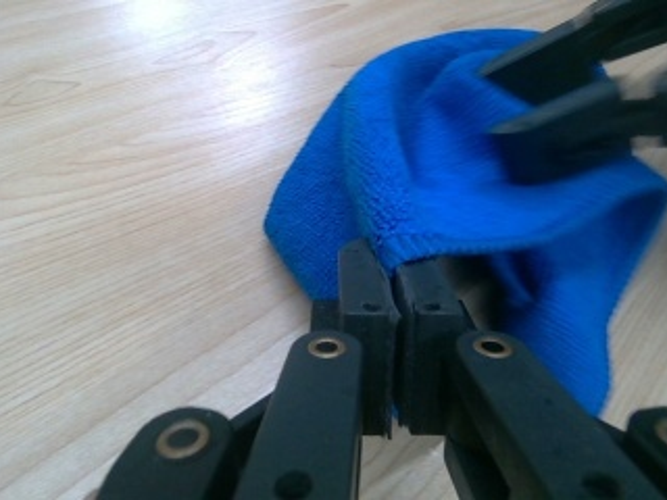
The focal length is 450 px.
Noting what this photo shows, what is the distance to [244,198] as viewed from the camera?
0.591 feet

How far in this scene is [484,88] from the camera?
0.517 ft

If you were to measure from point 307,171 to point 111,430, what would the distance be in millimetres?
97

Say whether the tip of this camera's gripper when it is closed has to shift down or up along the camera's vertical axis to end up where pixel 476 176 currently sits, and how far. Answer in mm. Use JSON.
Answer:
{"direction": "up", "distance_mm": 30}

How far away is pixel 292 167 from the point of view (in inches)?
6.28

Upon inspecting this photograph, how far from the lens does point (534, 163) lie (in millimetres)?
129

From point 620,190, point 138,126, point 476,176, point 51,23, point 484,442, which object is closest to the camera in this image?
point 484,442

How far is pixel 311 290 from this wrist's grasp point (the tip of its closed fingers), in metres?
0.038

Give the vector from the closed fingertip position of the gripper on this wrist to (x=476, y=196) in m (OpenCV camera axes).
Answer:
(0.030, -0.021, 0.014)

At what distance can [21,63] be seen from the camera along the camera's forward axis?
214 mm

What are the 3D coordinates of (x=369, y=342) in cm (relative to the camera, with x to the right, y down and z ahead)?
(0.6, 1.6, 7.7)

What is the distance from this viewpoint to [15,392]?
0.126 m

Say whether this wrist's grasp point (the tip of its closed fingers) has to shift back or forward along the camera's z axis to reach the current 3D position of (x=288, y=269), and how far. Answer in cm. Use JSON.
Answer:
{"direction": "forward", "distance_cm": 5.0}

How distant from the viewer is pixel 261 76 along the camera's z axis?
23.1 centimetres

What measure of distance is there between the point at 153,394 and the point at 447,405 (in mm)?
91

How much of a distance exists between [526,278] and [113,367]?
0.127 m

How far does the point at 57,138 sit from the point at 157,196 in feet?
0.181

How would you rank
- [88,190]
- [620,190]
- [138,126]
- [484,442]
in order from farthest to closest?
[138,126] → [88,190] → [620,190] → [484,442]

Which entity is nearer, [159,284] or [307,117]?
[159,284]

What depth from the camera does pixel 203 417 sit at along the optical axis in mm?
61

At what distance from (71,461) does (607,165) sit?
167 mm

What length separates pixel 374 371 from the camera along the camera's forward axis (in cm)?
7.7

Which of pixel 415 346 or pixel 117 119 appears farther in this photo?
pixel 117 119

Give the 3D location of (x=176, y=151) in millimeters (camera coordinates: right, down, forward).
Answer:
(-67, -42, 191)

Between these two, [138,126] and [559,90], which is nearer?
[559,90]

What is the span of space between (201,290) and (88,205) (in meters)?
0.059

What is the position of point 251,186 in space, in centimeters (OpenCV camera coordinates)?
(-3.4, -2.6, 18.5)
